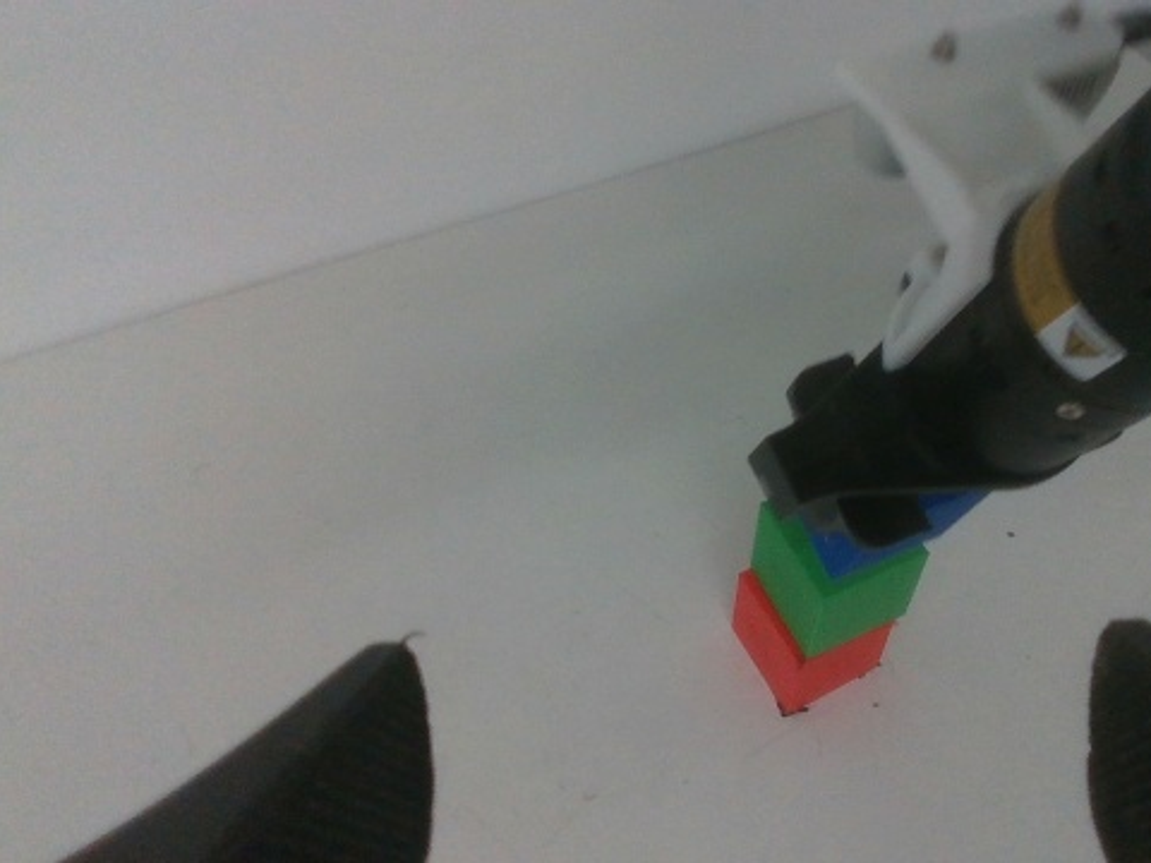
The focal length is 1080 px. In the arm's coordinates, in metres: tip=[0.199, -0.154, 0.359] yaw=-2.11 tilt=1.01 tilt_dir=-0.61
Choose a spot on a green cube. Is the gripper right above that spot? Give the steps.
Green cube: at (830, 610)
Spot straight below the gripper: below the image
Offset right in the image ≈ 0.063 m
Offset up in the image ≈ 0.151 m
Image right, in the arm's axes = (cos(yaw), sin(yaw)) = (cos(-2.11), sin(-2.11)) = (-0.513, -0.858)
Image up, in the arm's axes = (-sin(yaw), cos(yaw)) = (0.858, -0.513)
Move = offset right × image right + offset up × image up = 0.063 × (-0.513, -0.858) + 0.151 × (0.858, -0.513) = (0.097, -0.132) m
Target = tip + move = (0.199, -0.154) + (0.097, -0.132) = (0.296, -0.286) m
Distance to move = √(0.097² + (-0.132)²) = 0.164 m
Lined up (within 0.02 m)? 0.164 ≥ 0.02, so no
